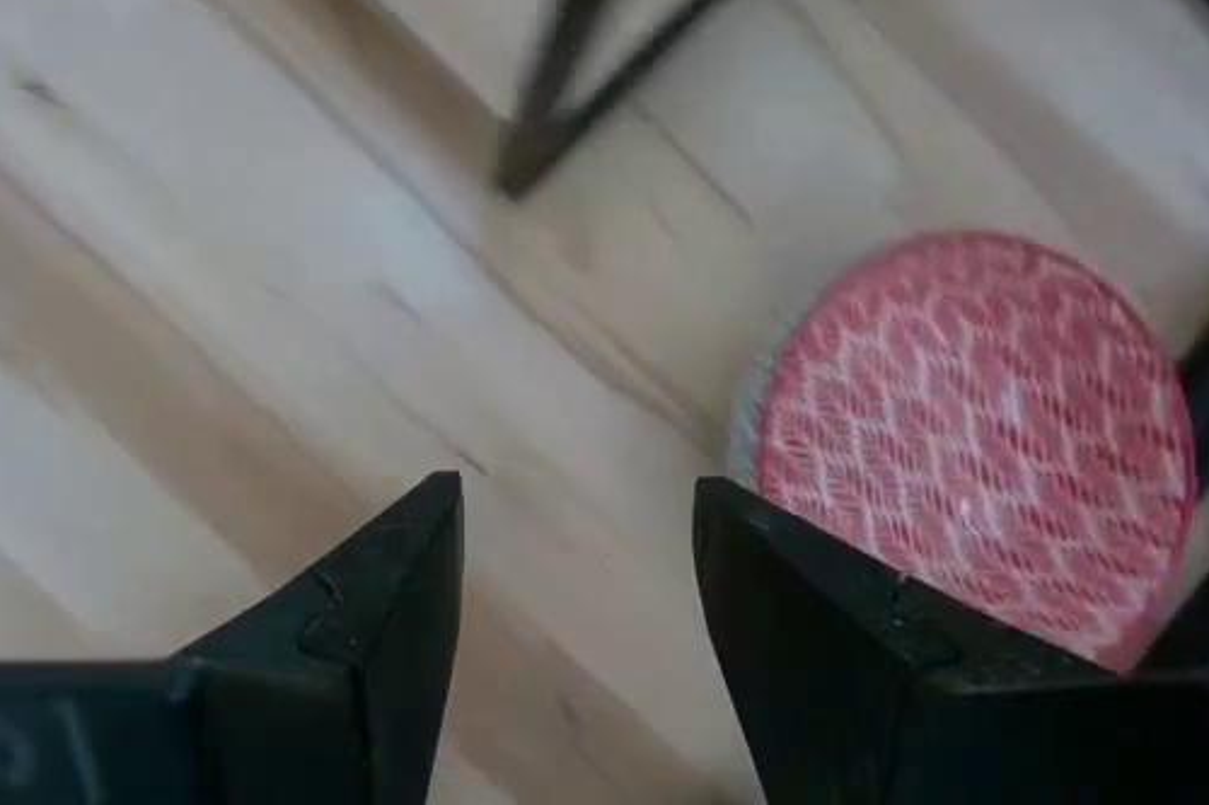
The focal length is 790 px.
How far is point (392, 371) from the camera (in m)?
0.238
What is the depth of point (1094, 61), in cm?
26.5
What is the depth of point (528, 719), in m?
0.241
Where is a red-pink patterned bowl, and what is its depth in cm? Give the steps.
Pixel: (970, 429)
Edge pixels: (800, 321), (1194, 518)
Apparent span = √((1194 - 800)² + (518 - 321)²) = 441 px
Physical span ≈ 11.8 cm
Distance from the camera = focal length × physical span / apparent span = 790 × 11.8 / 441 = 21.1 cm
